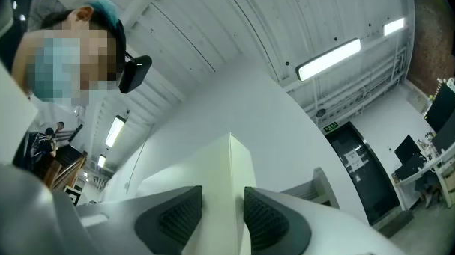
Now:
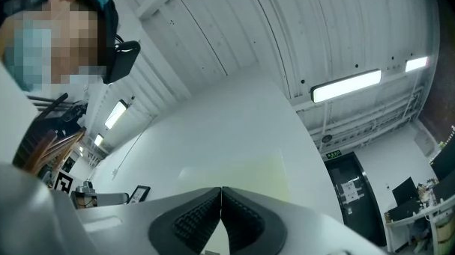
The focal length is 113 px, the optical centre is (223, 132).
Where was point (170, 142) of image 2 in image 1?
[177, 143]
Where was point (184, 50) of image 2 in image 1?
[169, 55]
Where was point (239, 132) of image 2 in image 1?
[239, 117]
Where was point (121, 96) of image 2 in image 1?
[117, 112]
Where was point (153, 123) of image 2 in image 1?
[153, 132]
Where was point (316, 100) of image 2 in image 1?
[303, 78]
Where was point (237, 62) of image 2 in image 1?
[222, 57]
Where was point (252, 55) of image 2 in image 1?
[235, 48]
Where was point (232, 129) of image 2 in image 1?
[233, 117]
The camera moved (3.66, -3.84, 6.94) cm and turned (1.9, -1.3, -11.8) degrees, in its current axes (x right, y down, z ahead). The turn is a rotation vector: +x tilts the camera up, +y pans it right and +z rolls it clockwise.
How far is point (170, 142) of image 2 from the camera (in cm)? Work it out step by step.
Same point in image 1: (177, 143)
Lens distortion: small
Corrected for the turn = (177, 143) rotated by (-1.9, 1.3, 11.8) degrees = (178, 137)
Shift in x = 178 - 170 = 8 px, too small to triangulate
Estimated depth ≈ 84.3 cm
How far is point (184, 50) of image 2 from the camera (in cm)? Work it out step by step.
Same point in image 1: (169, 55)
Lens distortion: too large to triangulate
Estimated depth ≈ 123.7 cm
